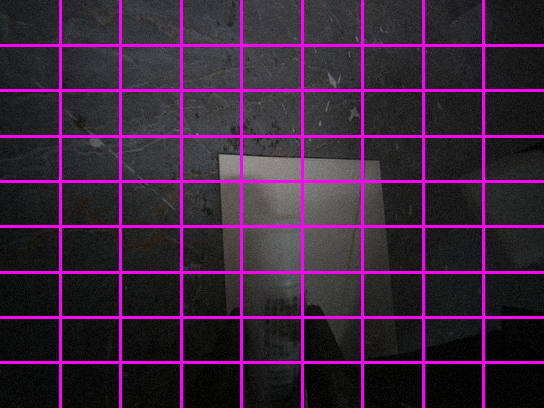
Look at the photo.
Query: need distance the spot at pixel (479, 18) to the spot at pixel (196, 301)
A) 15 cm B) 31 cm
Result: B
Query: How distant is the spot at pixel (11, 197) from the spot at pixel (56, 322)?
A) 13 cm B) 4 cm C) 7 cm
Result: B
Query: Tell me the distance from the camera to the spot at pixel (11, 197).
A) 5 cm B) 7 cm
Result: B
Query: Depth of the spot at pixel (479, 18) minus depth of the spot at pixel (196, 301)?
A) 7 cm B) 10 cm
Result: B
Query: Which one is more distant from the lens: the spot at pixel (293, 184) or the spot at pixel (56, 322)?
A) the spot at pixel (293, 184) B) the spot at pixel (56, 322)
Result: A
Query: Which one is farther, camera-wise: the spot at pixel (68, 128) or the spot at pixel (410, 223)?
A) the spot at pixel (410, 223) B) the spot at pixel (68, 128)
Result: A
